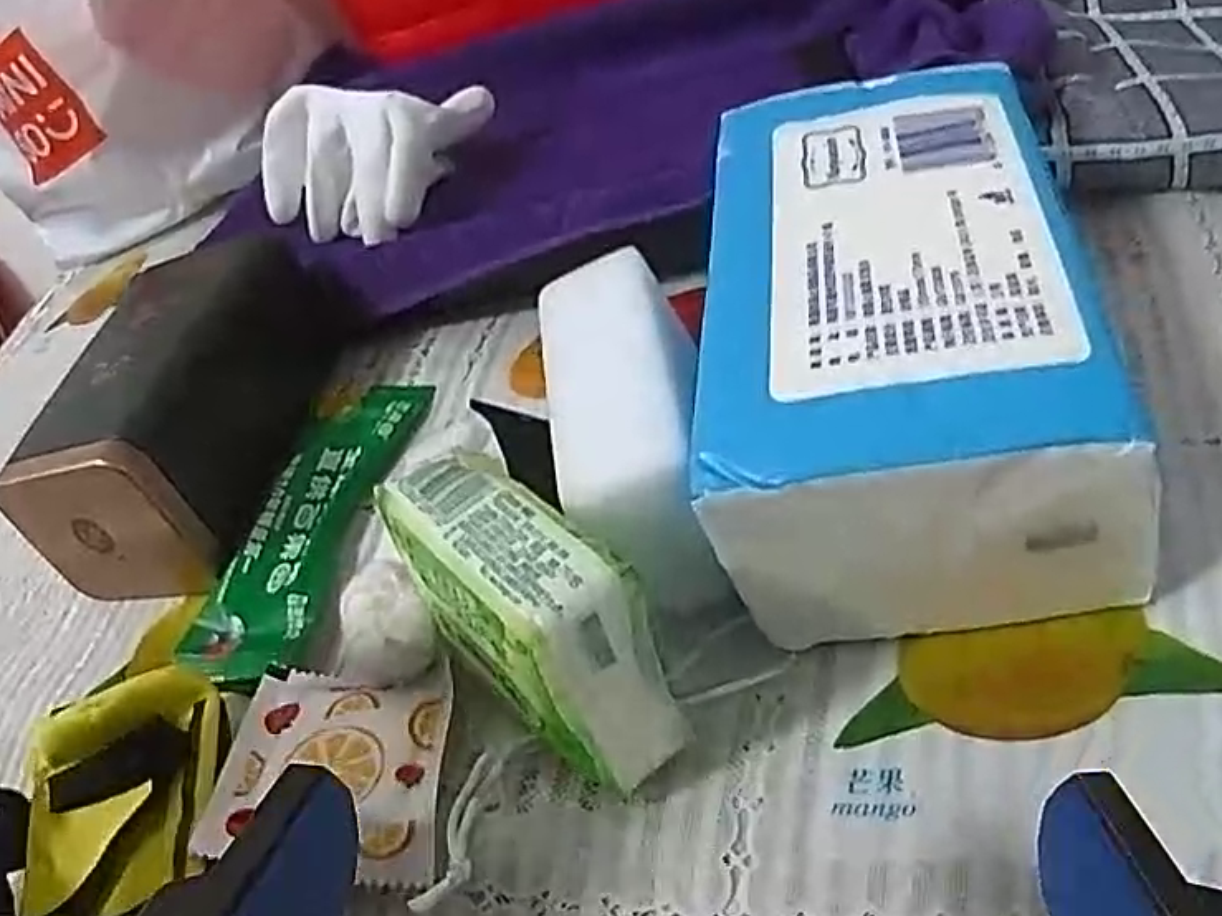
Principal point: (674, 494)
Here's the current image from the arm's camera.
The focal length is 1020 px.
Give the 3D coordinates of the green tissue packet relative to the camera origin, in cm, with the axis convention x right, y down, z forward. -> -13.2, 3.1, 28.5
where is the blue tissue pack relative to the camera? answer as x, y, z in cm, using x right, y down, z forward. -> 4.0, -1.3, 18.2
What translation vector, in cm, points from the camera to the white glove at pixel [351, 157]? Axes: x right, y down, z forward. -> -15.7, -15.9, 42.1
